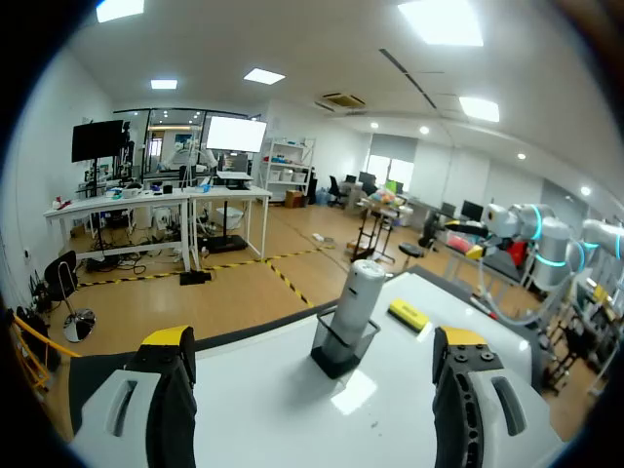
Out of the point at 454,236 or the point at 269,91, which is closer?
the point at 454,236

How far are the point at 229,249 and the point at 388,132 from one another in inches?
200.56

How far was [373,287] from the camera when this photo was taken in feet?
0.81

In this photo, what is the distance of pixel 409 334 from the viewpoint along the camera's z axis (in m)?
0.42

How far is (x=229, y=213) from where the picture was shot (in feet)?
9.36

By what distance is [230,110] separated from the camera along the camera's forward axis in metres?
4.51

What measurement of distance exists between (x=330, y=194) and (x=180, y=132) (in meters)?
4.67

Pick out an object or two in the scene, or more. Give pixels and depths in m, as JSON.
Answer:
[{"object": "probe", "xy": [356, 303], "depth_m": 0.257}]

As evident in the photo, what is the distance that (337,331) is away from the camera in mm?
283

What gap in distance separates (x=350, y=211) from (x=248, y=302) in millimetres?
4238

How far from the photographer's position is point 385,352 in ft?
1.19

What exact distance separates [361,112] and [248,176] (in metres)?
3.55

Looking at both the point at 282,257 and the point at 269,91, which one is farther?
the point at 269,91

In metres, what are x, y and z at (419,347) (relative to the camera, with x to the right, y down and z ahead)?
(0.231, 0.239, 0.377)

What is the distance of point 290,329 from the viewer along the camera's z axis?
387mm

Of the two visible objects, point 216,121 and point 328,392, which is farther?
point 216,121

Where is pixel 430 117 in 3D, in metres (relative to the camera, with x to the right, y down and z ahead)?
(2.173, -2.365, 2.987)

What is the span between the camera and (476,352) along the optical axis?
64 mm
